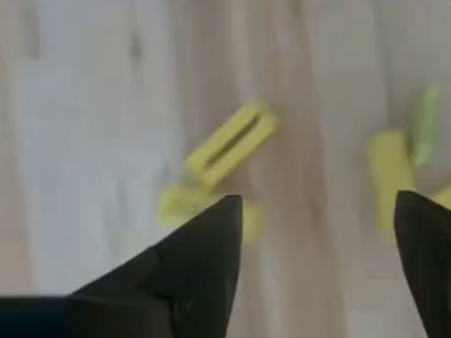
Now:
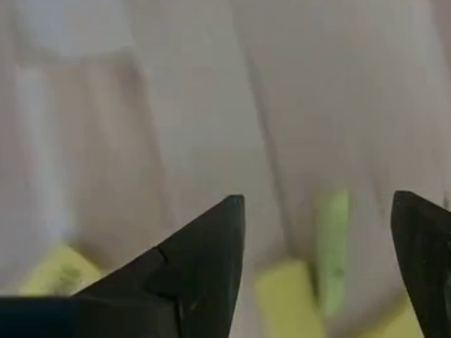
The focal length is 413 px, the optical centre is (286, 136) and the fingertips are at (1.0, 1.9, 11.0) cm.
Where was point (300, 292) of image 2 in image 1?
[398, 149]
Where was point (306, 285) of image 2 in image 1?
[403, 145]
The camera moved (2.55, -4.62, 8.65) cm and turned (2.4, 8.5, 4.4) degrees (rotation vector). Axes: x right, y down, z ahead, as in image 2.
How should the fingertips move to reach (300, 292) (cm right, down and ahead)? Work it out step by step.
In image 1: (398, 149)
Lens distortion: small
Corrected for the turn = (398, 149) rotated by (-2.4, -8.5, -4.4) degrees = (336, 160)
Disparity in y = 160 - 292 = -132 px
Pixels from centre = 160 - 136 = 24 px
Depth = (focal length * move down - pixels from centre * move ahead) / disparity = (413 * (-4.62) - 24 * 8.65) / (-132) = (-1908.06 - 207.6) / (-132) = -2115.66 / (-132) = 16.0 cm
Right of the camera = (x - centre x) * depth / focal length = (300 - 286) * 16.0 / 413 = 0.5 cm
Down from the camera = (y - centre y) * depth / focal length = (292 - 136) * 16.0 / 413 = 6.0 cm
From the fingertips = (right, down, depth) - fingertips = (0.5, 6.0, 16.0) - (1.0, 1.9, 11.0) = (-0.5, 4.1, 5.0) cm
Would closing now pinch that exact spot? no
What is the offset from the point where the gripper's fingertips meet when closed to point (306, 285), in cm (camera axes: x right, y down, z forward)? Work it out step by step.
In image 1: (403, 145)
Lens distortion: small
Corrected for the turn = (403, 145) rotated by (-2.4, -8.5, -4.4) degrees = (340, 155)
Disparity in y = 155 - 285 = -130 px
Pixels from centre = 155 - 136 = 19 px
Depth = (focal length * move down - pixels from centre * move ahead) / disparity = (413 * (-4.62) - 19 * 8.65) / (-130) = (-1908.06 - 164.35) / (-130) = -2072.41 / (-130) = 15.9 cm
Right of the camera = (x - centre x) * depth / focal length = (306 - 286) * 15.9 / 413 = 0.8 cm
Down from the camera = (y - centre y) * depth / focal length = (285 - 136) * 15.9 / 413 = 5.7 cm
From the fingertips = (right, down, depth) - fingertips = (0.8, 5.7, 15.9) - (1.0, 1.9, 11.0) = (-0.2, 3.8, 4.9) cm
Would closing now pinch that exact spot? no
